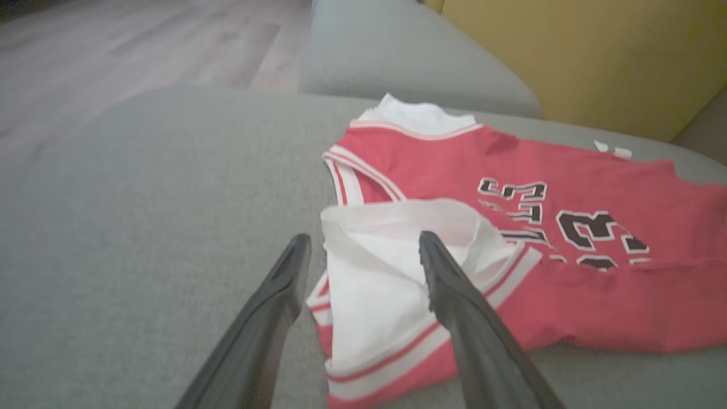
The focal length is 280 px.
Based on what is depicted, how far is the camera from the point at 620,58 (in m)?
0.518

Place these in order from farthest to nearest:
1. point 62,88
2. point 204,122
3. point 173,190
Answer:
point 62,88 → point 204,122 → point 173,190

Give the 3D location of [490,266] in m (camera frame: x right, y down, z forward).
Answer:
(0.079, 0.031, 0.174)

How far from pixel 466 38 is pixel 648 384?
1.024m

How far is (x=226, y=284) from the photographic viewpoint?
0.175 metres

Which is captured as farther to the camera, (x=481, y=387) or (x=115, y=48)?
(x=115, y=48)

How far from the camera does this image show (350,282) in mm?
179

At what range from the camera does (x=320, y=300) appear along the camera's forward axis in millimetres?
176

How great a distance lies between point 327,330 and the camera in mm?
164

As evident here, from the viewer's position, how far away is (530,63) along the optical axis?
2.404ft

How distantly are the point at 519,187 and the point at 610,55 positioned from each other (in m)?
0.515

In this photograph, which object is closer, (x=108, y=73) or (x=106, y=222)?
(x=106, y=222)

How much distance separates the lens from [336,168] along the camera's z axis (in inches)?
10.28

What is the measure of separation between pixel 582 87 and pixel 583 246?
55.3cm

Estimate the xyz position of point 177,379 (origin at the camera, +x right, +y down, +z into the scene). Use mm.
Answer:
(-97, 85, 141)

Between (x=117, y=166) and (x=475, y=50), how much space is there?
894 millimetres

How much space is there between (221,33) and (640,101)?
2.036 metres

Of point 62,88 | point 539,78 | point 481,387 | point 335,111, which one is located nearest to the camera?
point 481,387

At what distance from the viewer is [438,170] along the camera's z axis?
266mm

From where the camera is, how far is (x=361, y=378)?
0.140m

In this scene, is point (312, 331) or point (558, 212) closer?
point (312, 331)

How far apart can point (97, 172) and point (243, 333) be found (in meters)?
0.270

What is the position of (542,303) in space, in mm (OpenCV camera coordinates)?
(109, 53, 168)
